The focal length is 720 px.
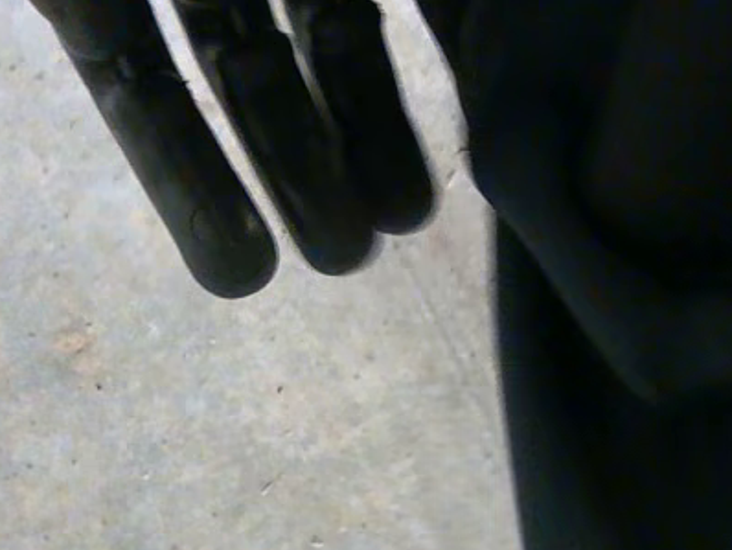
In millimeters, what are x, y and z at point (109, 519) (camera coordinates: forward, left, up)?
(497, 171, -164)

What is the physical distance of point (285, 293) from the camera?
545 millimetres

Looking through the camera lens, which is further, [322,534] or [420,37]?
[420,37]

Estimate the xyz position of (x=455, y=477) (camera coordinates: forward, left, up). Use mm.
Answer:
(532, -67, -150)

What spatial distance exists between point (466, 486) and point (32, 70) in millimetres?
447

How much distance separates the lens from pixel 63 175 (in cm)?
54.1

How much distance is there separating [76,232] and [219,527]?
23.2 centimetres

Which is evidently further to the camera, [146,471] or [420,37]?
[420,37]

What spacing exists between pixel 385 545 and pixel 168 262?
25.8 centimetres

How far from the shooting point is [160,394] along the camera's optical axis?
0.52 m

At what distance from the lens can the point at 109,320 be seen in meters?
0.52

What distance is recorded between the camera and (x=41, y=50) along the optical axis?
55.9cm

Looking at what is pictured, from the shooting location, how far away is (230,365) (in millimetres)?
529

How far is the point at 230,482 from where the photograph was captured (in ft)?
1.68

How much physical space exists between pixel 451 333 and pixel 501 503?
13.2cm

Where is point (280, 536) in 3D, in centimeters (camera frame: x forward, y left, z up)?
(50.9, 5.9, -18.2)

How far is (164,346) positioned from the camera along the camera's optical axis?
0.53 m

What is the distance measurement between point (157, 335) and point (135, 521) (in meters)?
0.13

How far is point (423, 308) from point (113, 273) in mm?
228

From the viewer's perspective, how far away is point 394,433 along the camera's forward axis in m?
0.53
